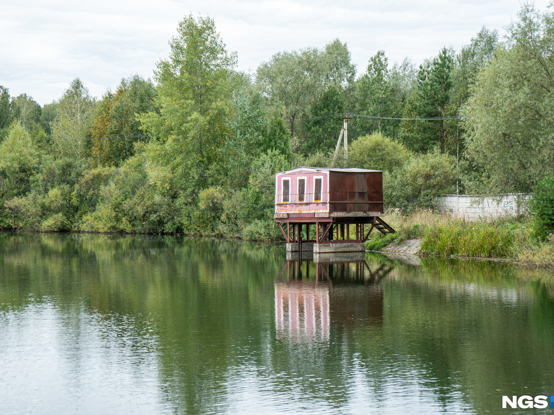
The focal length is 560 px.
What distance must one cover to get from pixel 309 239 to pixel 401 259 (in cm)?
1175

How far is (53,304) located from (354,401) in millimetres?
11717

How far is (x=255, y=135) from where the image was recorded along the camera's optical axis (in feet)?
172

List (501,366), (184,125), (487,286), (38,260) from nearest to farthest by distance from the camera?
(501,366)
(487,286)
(38,260)
(184,125)

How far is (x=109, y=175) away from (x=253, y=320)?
55109 millimetres

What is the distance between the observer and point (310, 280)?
22.6 metres

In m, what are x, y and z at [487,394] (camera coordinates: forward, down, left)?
(9.12, 3.06, -3.45)

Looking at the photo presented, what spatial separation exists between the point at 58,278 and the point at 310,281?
10.7 m

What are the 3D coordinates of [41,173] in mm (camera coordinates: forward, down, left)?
(67511, -4072, 28380)

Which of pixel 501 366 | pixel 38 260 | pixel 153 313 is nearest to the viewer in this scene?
pixel 501 366

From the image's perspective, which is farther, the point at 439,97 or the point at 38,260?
the point at 439,97

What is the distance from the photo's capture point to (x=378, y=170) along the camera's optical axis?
41199 mm

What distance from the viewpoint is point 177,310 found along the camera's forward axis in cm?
1621

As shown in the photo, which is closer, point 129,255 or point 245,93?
point 129,255

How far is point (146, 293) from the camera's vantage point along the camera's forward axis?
19.3 meters

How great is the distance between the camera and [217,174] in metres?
55.1

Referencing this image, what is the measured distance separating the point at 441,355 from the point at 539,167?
75.8 feet

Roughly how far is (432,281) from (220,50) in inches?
1637

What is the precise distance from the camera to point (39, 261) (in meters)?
30.9

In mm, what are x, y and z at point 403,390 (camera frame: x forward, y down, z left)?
(9314, 3067, -2111)

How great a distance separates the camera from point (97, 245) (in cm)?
4297

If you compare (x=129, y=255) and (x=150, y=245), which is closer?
(x=129, y=255)

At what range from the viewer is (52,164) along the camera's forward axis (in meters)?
66.6
